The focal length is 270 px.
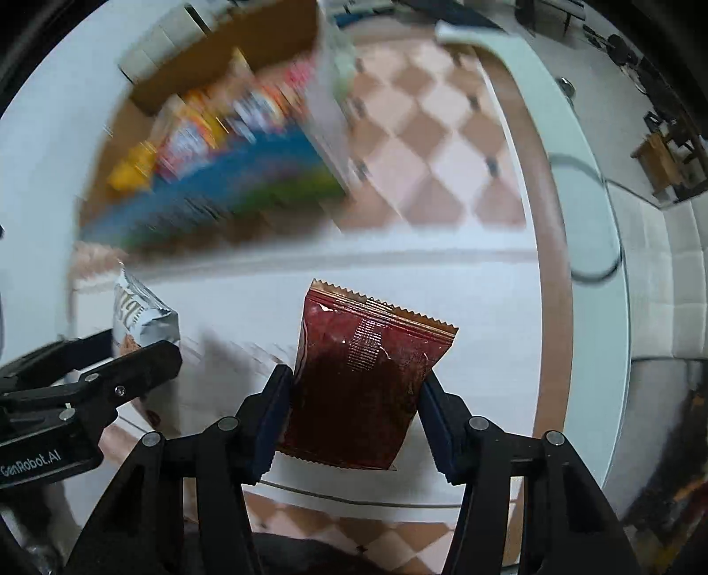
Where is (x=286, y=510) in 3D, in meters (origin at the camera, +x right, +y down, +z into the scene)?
(-0.080, 0.254, 0.252)

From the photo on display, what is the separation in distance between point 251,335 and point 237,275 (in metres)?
0.067

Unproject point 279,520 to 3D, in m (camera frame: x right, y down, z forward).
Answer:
(-0.094, 0.280, 0.254)

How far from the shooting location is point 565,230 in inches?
8.05

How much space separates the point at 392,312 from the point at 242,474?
3.00 inches

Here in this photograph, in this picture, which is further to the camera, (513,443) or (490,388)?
(490,388)

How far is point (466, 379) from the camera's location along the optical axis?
218 millimetres

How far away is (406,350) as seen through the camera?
10.2 cm

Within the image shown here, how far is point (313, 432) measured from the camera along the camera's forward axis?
10.6 cm

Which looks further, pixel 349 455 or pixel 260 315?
pixel 260 315

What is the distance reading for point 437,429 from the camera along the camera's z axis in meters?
0.080

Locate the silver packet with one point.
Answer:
(141, 319)

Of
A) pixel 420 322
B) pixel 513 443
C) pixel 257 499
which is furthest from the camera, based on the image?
pixel 257 499

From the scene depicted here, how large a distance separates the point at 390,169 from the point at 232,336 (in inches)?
9.45

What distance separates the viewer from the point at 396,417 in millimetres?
103

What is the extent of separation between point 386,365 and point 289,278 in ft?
0.601

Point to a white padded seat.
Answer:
(677, 283)

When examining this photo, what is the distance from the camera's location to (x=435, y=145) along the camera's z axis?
0.782 ft

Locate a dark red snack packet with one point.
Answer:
(363, 380)

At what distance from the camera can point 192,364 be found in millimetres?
290
